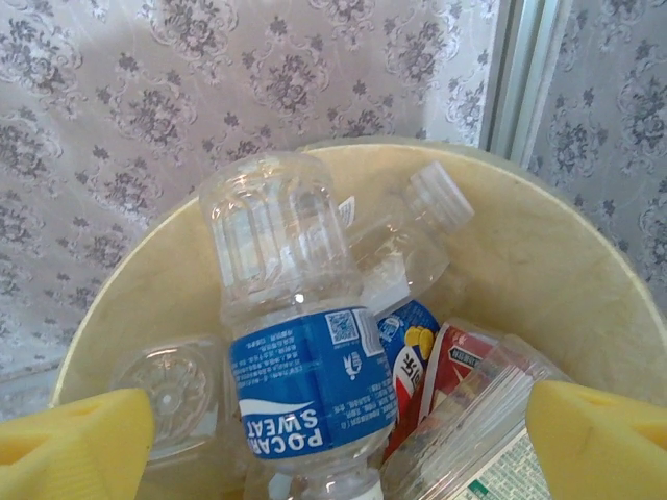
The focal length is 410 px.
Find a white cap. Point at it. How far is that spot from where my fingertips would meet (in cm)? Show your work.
Where the fingertips would meet: pixel (339, 404), depth ~ 9.3 cm
White cap: pixel (439, 192), depth ~ 22.4 cm
Forward = object depth - fingertip depth = 22.4 - 9.3 = 13.1 cm
Right of the fingertips ~ 5.6 cm
Down from the fingertips ~ -6.8 cm
Distance = sqrt(forward**2 + right**2 + down**2) = sqrt(13.1**2 + 5.6**2 + (-6.8)**2) = 15.8 cm
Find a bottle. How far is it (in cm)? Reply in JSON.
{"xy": [309, 361], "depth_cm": 14.6}
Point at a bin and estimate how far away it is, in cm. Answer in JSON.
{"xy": [549, 281], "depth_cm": 23.0}
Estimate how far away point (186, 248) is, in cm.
24.8
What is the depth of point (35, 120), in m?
0.32
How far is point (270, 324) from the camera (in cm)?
15.5
